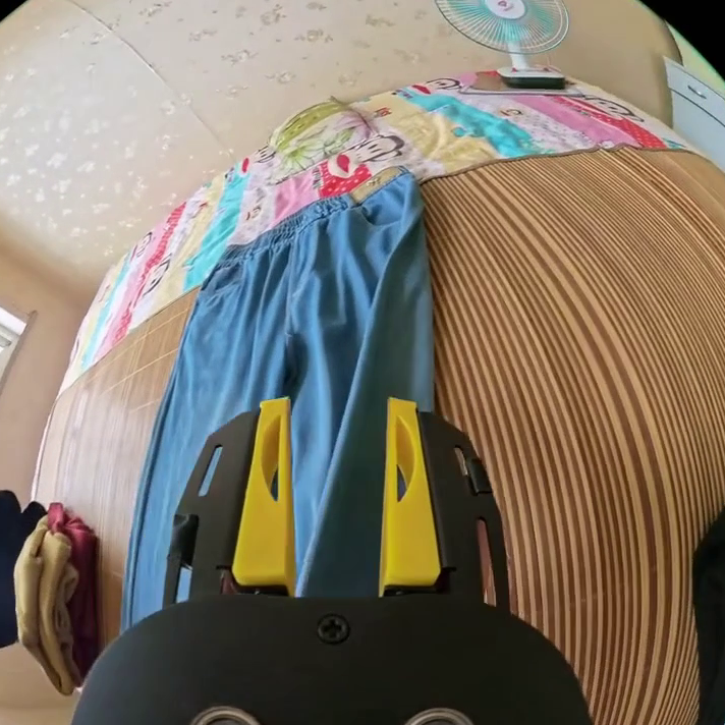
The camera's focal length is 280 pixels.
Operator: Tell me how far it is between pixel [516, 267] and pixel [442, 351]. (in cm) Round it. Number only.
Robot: 13
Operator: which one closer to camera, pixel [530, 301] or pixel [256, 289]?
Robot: pixel [530, 301]
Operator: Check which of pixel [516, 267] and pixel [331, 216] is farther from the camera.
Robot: pixel [331, 216]
